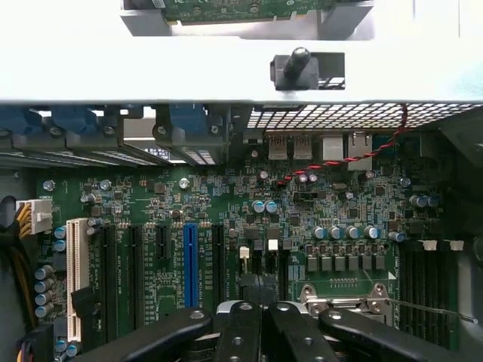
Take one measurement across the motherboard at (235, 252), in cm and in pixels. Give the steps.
Physical size ≈ 27.5 cm
Endpoints: (40, 254), (405, 251)
Apparent size = sqrt((405 - 40)^2 + (254 - 251)^2) = 365 px
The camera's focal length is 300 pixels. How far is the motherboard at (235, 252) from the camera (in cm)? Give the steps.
Depth = focal length * physical size / apparent size = 300 * 27.5 / 365 = 22.6 cm
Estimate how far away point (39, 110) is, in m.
0.11
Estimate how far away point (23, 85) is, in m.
0.07
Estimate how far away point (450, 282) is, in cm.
23.1
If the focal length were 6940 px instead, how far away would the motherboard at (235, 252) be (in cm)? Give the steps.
Depth = focal length * physical size / apparent size = 6940 * 27.5 / 365 = 522.9 cm
